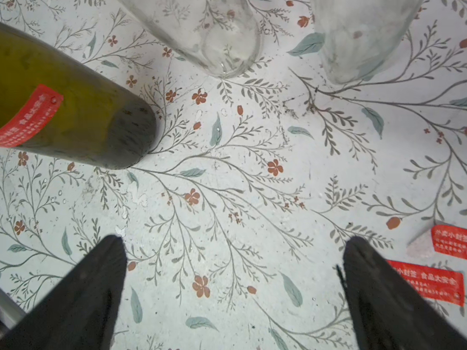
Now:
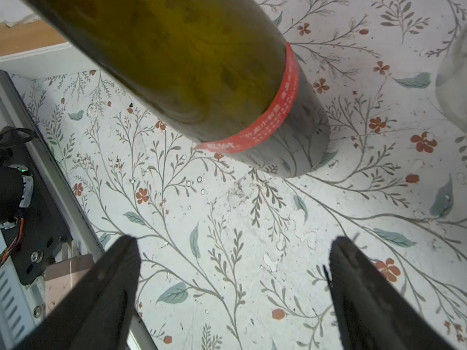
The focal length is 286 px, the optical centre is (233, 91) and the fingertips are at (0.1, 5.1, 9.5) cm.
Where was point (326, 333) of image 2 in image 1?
[163, 263]
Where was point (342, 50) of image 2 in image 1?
[140, 48]
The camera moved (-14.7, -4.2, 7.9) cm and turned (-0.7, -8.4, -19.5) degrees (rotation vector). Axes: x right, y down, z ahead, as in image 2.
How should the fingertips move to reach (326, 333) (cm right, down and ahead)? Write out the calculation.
Match in image 1: (163, 263)
Lens distortion: small
Without the rotation = (163, 263) rotated by (0.7, 8.4, 19.5) degrees = (156, 227)
Disparity in x = 156 - 326 = -170 px
Pixels from centre = 156 - 233 = -77 px
Depth = (focal length * move right - pixels from centre * move ahead) / disparity = (286 * (-14.7) - (-77) * 7.9) / (-170) = (-4204.2 - (-608.3)) / (-170) = -3595.9 / (-170) = 21.2 cm
Right of the camera: about 6.9 cm
Down from the camera: about 16.8 cm
From the fingertips = (right, down, depth) - fingertips = (6.9, 16.8, 21.2) - (0.1, 5.1, 9.5) = (6.8, 11.7, 11.7) cm
If I closed now, would that point be between the fingertips? no
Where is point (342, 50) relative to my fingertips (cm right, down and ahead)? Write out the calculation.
Match in image 1: (140, 48)
Lens distortion: small
Without the rotation = (140, 48) rotated by (0.7, 8.4, 19.5) degrees = (203, 25)
Disparity in x = 203 - 342 = -139 px
Pixels from centre = 203 - 233 = -30 px
Depth = (focal length * move right - pixels from centre * move ahead) / disparity = (286 * (-14.7) - (-30) * 7.9) / (-139) = (-4204.2 - (-237)) / (-139) = -3967.2 / (-139) = 28.5 cm
Right of the camera: about 10.9 cm
Down from the camera: about -3.8 cm
From the fingertips = (right, down, depth) - fingertips = (10.9, -3.8, 28.5) - (0.1, 5.1, 9.5) = (10.8, -8.9, 19.0) cm
If I closed now, would that point be between the fingertips? no
